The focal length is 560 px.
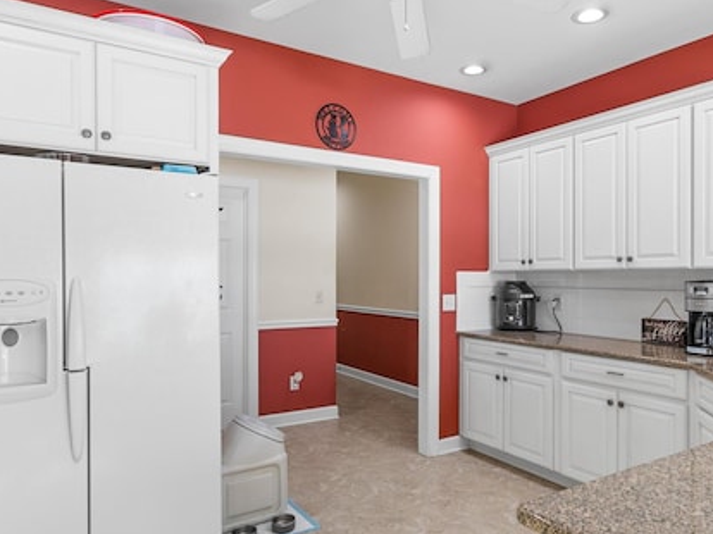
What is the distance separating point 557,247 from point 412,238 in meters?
2.42

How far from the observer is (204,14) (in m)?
2.96

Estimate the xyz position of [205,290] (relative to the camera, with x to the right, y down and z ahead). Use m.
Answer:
(-0.62, 0.10, 2.31)

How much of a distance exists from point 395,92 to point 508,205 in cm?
113

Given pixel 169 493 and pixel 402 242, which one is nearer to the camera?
pixel 169 493

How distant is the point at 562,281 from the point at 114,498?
315 cm

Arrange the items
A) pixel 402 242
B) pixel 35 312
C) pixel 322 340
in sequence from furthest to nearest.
pixel 402 242 > pixel 322 340 > pixel 35 312

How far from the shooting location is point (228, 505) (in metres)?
2.73

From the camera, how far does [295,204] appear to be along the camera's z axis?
514 cm

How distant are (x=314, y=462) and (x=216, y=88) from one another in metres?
2.55

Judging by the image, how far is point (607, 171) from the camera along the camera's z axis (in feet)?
11.0

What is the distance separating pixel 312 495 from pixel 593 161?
264cm

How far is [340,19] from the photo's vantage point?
2980 mm

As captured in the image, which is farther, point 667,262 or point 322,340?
point 322,340

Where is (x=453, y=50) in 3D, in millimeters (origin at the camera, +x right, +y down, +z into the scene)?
(586, -1288, 3379)

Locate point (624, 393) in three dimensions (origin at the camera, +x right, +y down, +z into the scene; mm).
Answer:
(1436, 680, 2920)

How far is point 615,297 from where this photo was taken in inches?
144

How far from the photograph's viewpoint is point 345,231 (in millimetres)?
7221

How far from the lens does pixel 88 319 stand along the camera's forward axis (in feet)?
6.80

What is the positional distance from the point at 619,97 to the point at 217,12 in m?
2.50

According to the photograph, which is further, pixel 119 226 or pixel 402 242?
pixel 402 242

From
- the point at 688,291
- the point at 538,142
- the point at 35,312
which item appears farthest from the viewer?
the point at 538,142

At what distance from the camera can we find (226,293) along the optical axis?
4790 millimetres
